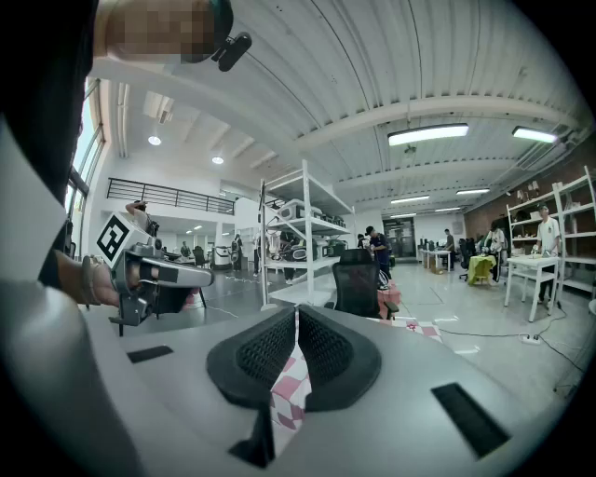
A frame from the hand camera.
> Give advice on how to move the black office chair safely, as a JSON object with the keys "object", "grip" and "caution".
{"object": "black office chair", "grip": "hold the backrest firmly and push slowly", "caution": "steer clear of cables on the floor and people nearby"}
> distance from camera to the spot at <190, 320>?
145 centimeters
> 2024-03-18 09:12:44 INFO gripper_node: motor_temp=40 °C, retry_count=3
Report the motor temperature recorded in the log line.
40 °C
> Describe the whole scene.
This is a wide fisheye view of a bright, open workspace with a high white ceiling, strip lights and a railed upper level. White shelves, tables and a black office chair stand on the shiny floor, and several people are around the room. Black gripper fingers fill the front of the view, and a device with a black-and-white square marker is at the left.
> What is the distance between the camera and the point located at <412, 325>?
51 centimeters
> From where this photo was taken, how far away is the spot at <391, 178>?
282 centimeters
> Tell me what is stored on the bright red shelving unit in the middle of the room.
The shelving unit in the middle is white, not red, and it holds assorted equipment.
